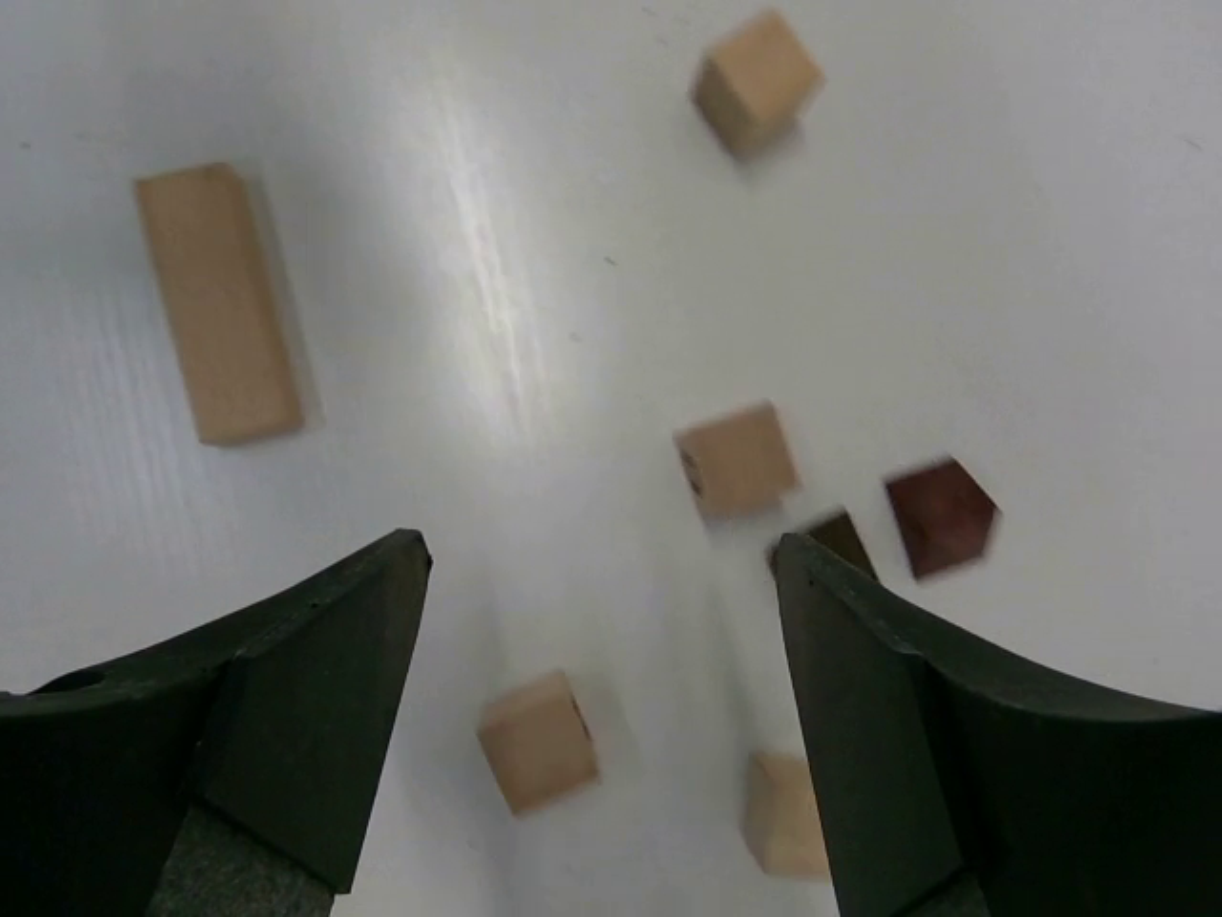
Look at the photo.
Q1. The dark brown rounded block near (x=944, y=511) would vanish from the frame earliest under a pan in which direction, left or right?
A1. left

Q2. If a divider were set up midway between the tan cube near (x=537, y=740) and the beige cube near (x=736, y=457), which compartment would the tan cube near (x=537, y=740) end up in, from the camera's view: left or right?
A2. left

Q3. Ignoring the half of the frame that the dark brown rounded block near (x=944, y=511) is in, which half remains to look at, left or right?
A3. left

Q4. Tap the tan cube near (x=537, y=740) on its side nearest the beige cube near (x=736, y=457). Does it scoot left or right as the camera sees it?
A4. left

